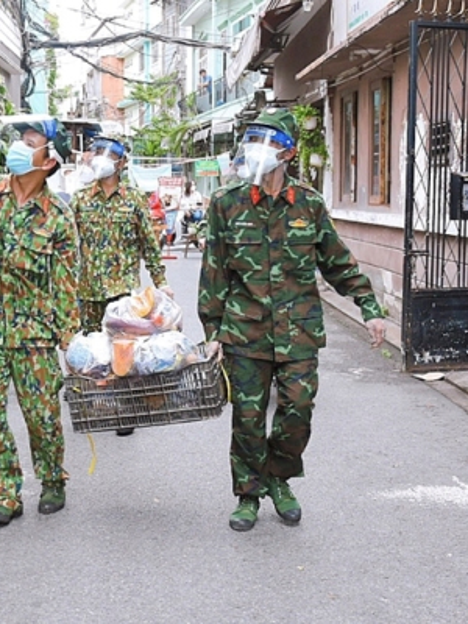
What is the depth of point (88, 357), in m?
4.668
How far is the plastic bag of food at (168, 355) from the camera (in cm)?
457.8
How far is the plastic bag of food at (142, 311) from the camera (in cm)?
489.5
